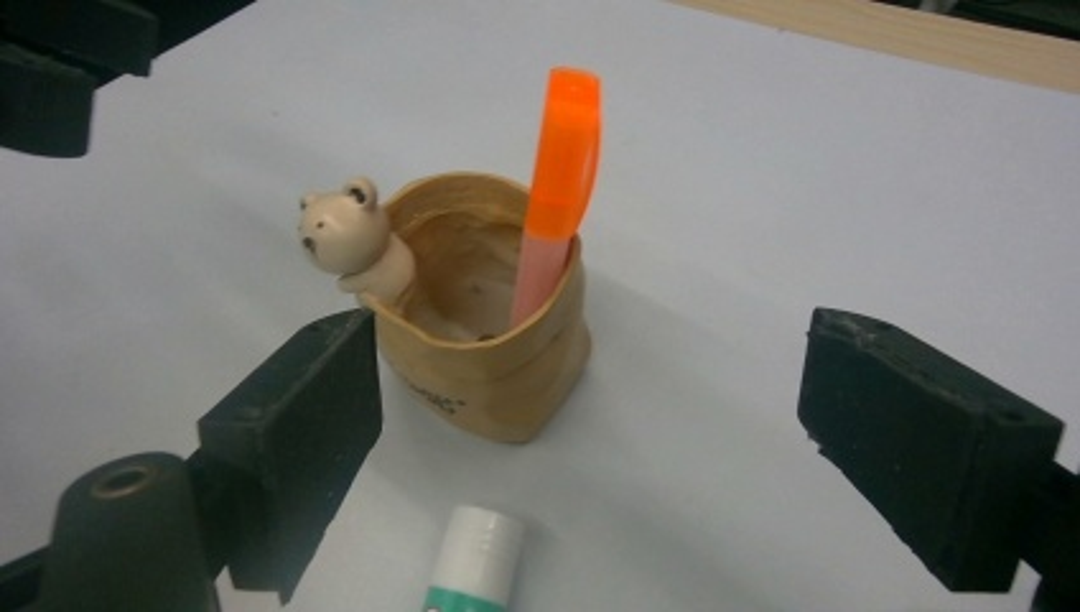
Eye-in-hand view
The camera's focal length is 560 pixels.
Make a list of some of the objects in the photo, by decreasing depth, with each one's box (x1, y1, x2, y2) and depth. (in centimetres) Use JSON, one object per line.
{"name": "brown bear pencil cup", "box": [301, 173, 591, 441], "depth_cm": 21.9}
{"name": "white and green tube", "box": [423, 505, 525, 612], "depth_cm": 17.4}
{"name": "orange highlighter", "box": [509, 66, 601, 326], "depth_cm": 14.1}

